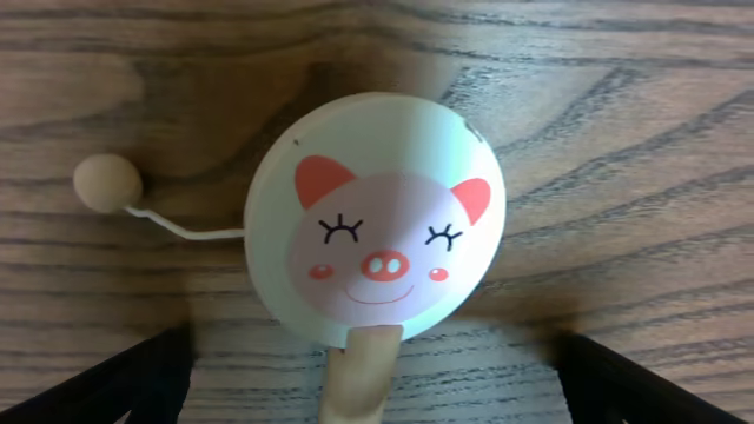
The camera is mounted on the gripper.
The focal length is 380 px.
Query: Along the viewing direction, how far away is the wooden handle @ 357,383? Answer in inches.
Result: It's about 3.2 in away.
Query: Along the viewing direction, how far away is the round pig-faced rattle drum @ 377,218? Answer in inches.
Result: It's about 2.7 in away.
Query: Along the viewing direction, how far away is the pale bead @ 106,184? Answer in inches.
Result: It's about 3.2 in away.
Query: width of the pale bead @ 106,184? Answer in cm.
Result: It's about 1.3 cm across.
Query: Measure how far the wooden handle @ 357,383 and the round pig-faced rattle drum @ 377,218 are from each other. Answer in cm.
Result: That's roughly 3.7 cm.
